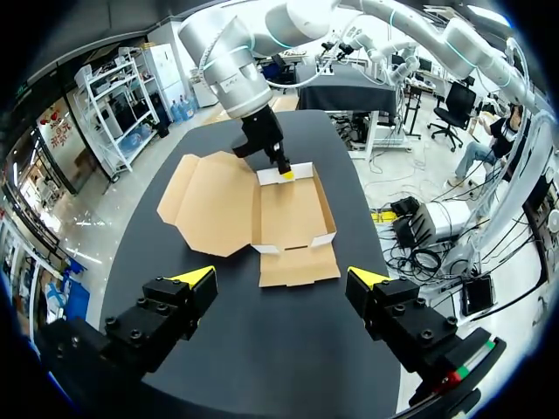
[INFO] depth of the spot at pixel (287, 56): 3.24 m
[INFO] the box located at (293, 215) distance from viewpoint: 0.39 m
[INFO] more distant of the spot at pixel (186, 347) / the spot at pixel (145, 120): the spot at pixel (145, 120)
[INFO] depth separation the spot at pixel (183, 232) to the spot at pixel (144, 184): 1.62 m
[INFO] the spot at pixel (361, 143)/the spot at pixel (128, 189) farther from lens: the spot at pixel (128, 189)
